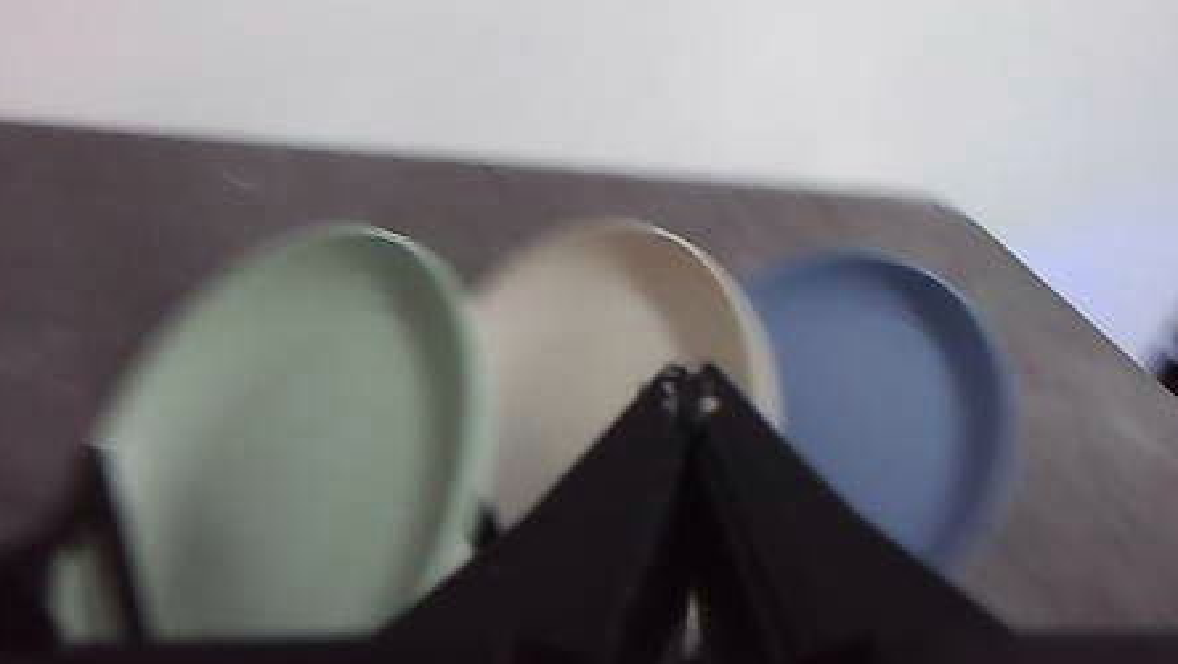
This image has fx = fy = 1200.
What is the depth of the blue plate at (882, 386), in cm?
61.1
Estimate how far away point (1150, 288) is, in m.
1.50
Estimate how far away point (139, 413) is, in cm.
47.7
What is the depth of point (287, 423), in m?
0.47
